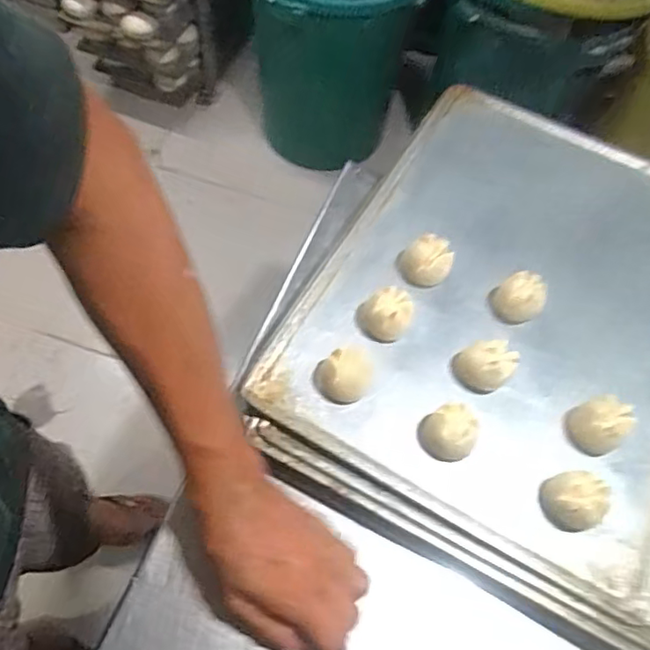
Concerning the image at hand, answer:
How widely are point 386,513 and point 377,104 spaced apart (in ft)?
4.609

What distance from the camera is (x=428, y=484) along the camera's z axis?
44.1 cm

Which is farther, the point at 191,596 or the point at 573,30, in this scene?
the point at 573,30

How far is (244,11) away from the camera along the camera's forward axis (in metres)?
1.506

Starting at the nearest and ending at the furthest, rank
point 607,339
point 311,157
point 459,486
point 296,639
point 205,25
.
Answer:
1. point 296,639
2. point 459,486
3. point 607,339
4. point 205,25
5. point 311,157

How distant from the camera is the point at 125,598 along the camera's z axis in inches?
16.20

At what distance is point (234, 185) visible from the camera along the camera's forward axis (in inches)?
62.81

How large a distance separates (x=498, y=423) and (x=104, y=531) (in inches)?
35.89

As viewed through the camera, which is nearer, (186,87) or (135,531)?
(135,531)

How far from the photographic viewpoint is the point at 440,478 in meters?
0.444

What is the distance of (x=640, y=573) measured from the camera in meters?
0.420

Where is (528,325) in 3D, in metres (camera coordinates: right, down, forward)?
(0.179, 0.000, 0.518)

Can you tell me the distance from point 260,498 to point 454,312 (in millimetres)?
240

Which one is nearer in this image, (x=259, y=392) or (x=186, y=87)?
(x=259, y=392)

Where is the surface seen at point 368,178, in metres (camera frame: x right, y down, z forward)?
(0.046, -0.154, 0.616)

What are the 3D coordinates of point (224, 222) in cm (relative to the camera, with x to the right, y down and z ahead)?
(-28.1, -28.6, 160.3)

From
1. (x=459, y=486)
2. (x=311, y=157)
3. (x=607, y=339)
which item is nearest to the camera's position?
(x=459, y=486)

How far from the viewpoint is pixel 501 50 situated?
130.3 cm

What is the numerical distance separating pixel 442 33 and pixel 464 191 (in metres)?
0.901

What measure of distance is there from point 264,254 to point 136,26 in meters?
0.649

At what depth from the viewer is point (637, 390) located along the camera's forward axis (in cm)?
49.4

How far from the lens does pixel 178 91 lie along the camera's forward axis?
158.1cm

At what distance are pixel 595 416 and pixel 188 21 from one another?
1.430 metres
